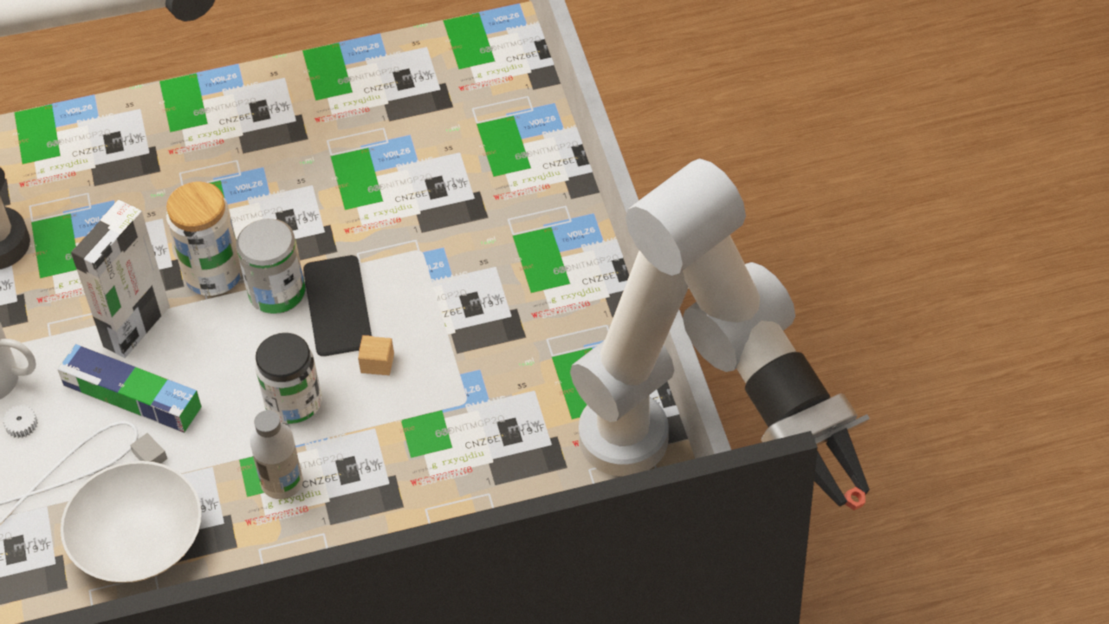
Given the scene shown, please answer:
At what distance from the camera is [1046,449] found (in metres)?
3.508

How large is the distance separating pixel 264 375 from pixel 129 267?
225mm

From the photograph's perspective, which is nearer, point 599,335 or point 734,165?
point 599,335

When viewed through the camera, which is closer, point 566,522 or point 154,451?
point 566,522

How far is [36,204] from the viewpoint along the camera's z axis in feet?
9.769

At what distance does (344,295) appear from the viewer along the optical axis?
2.857 metres

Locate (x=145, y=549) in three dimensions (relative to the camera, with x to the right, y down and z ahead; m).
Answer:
(-0.485, 0.281, 2.647)

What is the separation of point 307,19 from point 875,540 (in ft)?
4.859

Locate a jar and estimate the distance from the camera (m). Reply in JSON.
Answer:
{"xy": [204, 238], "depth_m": 2.776}

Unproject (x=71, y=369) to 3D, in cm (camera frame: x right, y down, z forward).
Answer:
(-59.8, 7.1, 276.6)

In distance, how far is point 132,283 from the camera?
276.2 centimetres

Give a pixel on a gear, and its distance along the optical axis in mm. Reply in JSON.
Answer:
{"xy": [20, 421], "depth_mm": 2750}

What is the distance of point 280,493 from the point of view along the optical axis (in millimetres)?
2676

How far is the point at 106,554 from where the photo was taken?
8.675ft

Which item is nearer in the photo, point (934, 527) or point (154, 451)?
point (154, 451)

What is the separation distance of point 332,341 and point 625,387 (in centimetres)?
44.6

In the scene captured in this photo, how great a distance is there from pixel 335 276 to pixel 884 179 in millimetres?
1304

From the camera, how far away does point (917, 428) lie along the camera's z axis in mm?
3541

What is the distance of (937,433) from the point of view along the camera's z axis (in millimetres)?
3533
